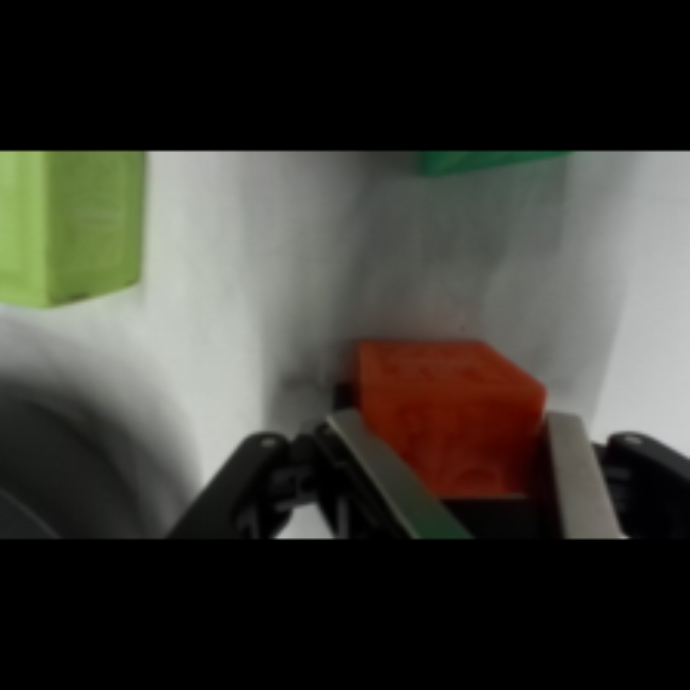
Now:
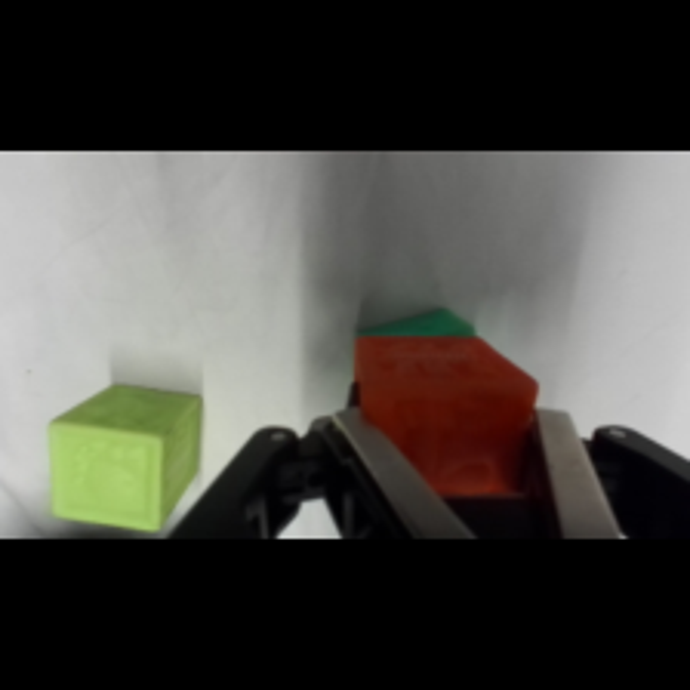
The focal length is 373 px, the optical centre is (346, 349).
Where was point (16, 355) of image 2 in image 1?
out of view
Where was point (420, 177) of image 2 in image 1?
out of view
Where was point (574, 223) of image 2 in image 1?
out of view
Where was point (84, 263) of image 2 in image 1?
out of view
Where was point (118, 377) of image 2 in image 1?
out of view
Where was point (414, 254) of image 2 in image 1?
out of view
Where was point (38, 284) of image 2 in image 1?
out of view
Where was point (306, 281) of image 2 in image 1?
out of view
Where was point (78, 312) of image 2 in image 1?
out of view
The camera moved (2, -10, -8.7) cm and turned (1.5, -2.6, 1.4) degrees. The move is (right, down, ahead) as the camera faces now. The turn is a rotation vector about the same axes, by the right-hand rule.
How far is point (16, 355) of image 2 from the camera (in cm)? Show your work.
Same point in image 1: out of view, so can't triangulate
Estimated depth ≈ 22.2 cm
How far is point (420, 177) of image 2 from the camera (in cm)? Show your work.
Same point in image 1: out of view, so can't triangulate
Estimated depth ≈ 19.4 cm
